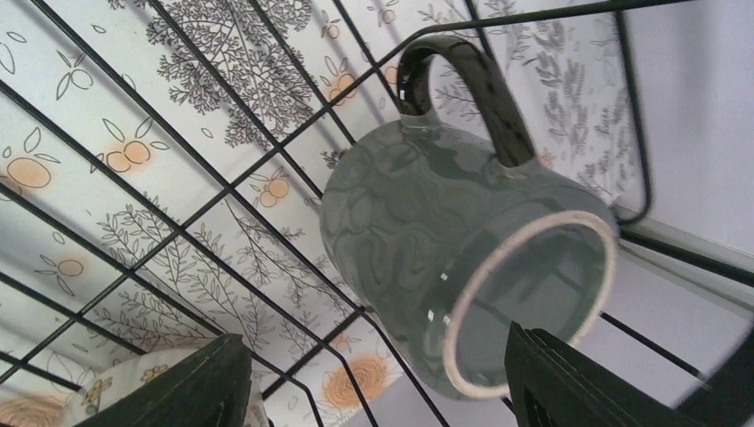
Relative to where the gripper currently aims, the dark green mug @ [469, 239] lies 2 cm right and 2 cm up.
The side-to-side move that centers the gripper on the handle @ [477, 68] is 3 cm right.
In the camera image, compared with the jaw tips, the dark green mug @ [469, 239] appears higher.
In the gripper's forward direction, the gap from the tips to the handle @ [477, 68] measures 5 cm.
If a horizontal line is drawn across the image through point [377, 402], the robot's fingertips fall above it.
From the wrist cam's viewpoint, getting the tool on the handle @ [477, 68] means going up.
